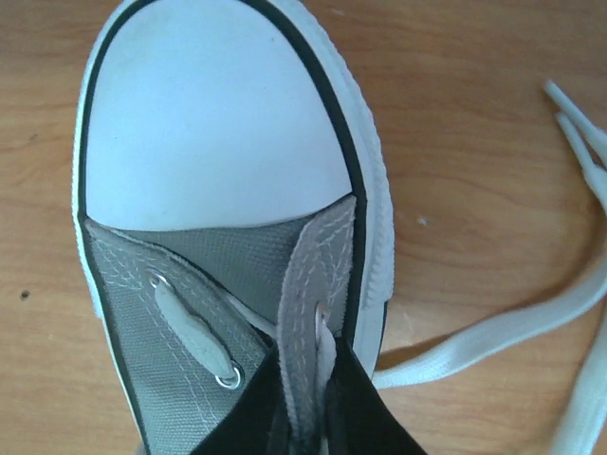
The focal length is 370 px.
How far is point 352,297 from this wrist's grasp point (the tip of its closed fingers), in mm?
20

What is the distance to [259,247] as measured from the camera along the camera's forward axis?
0.291 ft

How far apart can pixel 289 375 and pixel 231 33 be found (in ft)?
0.244

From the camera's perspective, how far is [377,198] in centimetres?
10.0

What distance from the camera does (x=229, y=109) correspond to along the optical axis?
8.5cm

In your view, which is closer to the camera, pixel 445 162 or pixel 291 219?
pixel 291 219

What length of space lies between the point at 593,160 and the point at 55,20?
172 mm

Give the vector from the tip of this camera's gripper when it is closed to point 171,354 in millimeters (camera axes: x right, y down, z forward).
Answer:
(-38, 2, 8)

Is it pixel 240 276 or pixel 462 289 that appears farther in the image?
pixel 462 289

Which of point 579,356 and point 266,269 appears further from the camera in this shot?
point 579,356

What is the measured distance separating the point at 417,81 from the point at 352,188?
0.150 ft

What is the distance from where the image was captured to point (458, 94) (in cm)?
11.2

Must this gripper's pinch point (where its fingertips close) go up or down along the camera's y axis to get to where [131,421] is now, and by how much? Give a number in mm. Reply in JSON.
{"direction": "down", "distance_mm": 40}

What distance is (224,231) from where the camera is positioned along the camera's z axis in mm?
90

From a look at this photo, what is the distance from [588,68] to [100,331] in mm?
182

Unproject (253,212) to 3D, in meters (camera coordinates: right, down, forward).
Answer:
(-0.012, -0.003, 0.088)

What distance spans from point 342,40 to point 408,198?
53 mm

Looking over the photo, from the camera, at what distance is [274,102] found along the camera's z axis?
8.4 cm

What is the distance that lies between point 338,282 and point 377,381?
5.7 centimetres

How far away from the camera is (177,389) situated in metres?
0.106

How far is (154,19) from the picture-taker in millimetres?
87

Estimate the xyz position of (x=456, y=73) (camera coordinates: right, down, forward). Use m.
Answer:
(0.046, -0.046, 0.111)

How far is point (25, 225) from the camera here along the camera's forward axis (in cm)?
12.8

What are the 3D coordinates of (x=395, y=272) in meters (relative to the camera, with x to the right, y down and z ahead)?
(0.030, 0.015, 0.123)

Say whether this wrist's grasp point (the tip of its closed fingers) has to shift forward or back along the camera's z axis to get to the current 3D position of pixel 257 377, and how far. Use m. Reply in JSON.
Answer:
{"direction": "back", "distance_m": 0.027}
